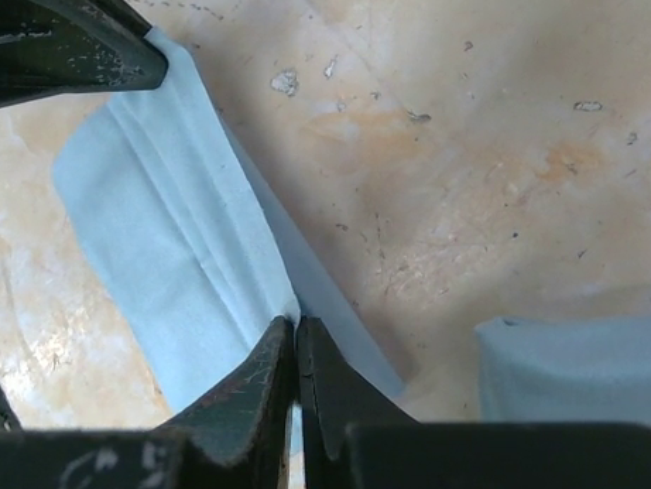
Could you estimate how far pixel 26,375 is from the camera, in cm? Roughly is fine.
21 cm.
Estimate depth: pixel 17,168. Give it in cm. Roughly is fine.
21 cm.
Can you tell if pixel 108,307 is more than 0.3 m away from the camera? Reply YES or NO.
NO.
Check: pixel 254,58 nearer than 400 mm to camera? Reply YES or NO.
YES.
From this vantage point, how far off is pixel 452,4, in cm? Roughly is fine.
15 cm.
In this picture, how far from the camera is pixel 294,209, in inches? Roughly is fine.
7 in.
